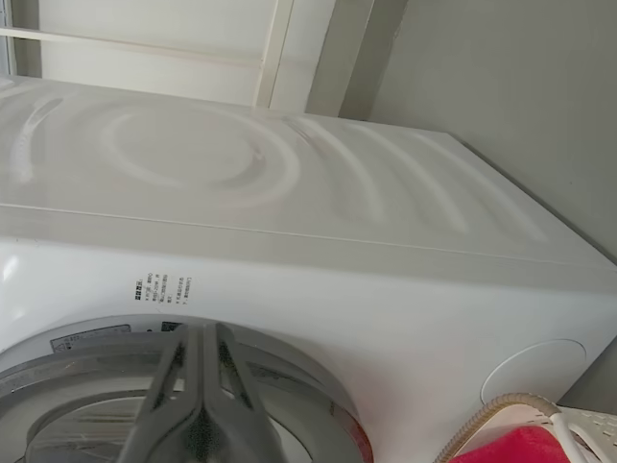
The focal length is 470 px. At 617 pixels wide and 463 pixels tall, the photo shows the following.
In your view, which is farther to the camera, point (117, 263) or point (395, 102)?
point (395, 102)

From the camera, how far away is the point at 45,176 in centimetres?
45.2

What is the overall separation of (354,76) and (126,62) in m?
0.624

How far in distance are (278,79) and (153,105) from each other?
791mm

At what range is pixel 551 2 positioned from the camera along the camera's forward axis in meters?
0.783

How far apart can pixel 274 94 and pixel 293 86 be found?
0.056 metres

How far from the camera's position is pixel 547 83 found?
0.768 m

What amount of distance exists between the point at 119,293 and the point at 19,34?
3.784 ft

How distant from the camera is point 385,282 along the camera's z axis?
45.3cm

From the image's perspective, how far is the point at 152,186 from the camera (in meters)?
0.487

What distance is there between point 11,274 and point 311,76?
4.043 ft

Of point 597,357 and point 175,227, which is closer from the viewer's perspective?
point 175,227

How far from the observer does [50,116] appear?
60.3 centimetres

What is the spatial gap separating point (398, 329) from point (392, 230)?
10.3cm

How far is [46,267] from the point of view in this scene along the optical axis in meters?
0.372

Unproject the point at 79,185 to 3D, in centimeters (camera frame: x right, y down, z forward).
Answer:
(-22.9, -5.0, 45.0)

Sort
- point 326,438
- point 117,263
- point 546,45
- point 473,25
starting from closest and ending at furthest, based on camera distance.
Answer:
point 117,263, point 326,438, point 546,45, point 473,25

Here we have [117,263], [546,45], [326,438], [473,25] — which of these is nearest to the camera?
[117,263]

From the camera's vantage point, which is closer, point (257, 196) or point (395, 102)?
point (257, 196)

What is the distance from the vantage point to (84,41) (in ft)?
4.089

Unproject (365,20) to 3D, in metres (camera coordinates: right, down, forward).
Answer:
(0.116, -0.476, 1.210)

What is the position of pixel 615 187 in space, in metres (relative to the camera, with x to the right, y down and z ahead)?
(0.339, -0.045, 0.636)

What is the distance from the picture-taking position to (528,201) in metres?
0.688
